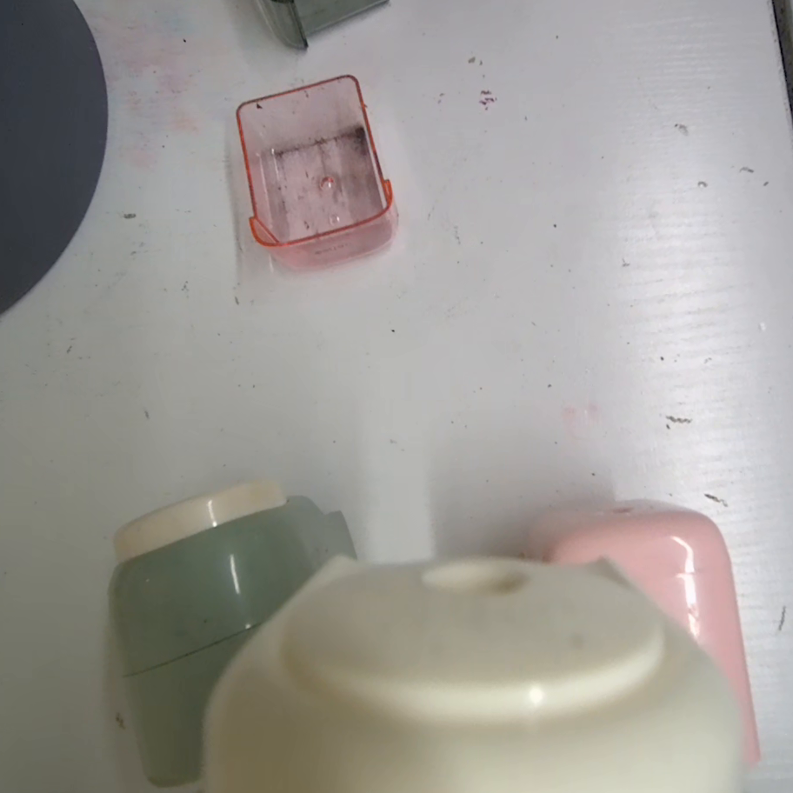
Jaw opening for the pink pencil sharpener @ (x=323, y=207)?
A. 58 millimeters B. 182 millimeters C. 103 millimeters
A
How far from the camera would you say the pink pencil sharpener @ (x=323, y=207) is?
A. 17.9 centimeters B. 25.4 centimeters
B
